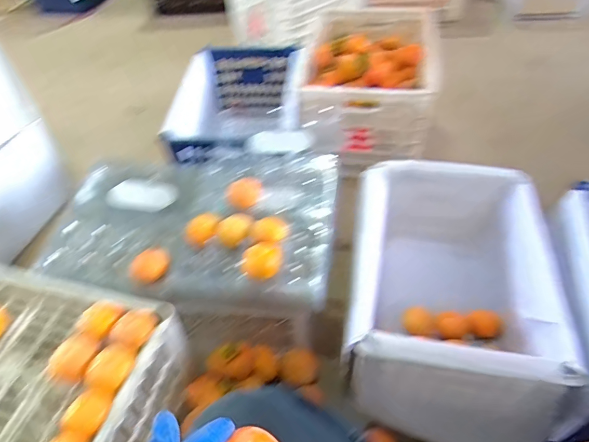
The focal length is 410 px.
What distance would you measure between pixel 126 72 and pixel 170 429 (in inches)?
60.92

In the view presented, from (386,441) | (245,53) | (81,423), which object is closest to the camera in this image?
(81,423)

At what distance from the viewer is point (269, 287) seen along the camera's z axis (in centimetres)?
65.7

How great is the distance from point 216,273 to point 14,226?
0.643 meters

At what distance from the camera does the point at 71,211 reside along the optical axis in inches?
31.39

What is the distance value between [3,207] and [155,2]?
4.804ft

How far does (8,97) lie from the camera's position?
0.950 meters

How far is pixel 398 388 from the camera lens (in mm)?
611

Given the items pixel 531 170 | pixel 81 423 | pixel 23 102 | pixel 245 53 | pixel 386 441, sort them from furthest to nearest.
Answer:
1. pixel 531 170
2. pixel 245 53
3. pixel 23 102
4. pixel 386 441
5. pixel 81 423

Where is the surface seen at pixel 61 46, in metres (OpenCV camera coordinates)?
(-0.821, -0.615, 1.423)

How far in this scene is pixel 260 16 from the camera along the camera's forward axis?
5.111 feet

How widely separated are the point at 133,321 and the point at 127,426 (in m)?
0.149

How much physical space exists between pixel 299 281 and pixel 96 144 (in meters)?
1.226

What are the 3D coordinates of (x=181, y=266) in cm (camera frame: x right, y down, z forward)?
(-19.4, 7.8, 69.2)

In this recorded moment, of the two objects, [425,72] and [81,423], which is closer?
[81,423]

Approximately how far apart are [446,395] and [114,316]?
1.675 ft

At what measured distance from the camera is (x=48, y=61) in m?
1.440

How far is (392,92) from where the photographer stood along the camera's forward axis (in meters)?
0.982

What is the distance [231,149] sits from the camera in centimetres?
92.4

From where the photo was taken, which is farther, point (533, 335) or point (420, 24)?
point (420, 24)

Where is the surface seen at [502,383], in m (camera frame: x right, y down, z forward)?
(0.278, 0.218, 0.560)

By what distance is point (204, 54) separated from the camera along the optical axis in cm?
117.4
